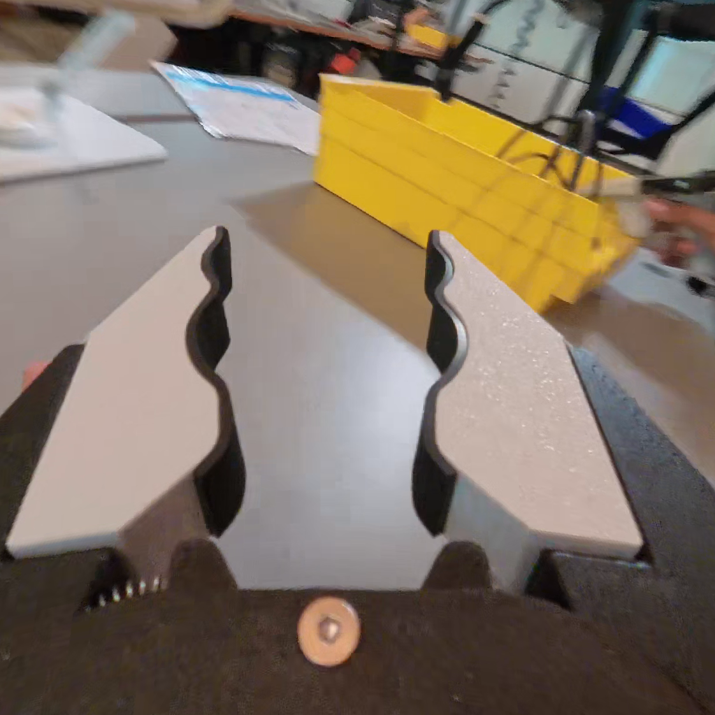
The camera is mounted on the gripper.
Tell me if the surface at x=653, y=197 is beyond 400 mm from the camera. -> Yes
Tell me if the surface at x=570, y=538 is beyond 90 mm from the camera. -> No
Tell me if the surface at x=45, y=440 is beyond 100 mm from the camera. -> No
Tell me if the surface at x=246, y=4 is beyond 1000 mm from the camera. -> Yes
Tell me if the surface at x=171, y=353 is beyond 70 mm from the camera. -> Yes
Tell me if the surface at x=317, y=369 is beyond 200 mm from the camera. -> Yes
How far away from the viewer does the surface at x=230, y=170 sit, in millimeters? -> 470
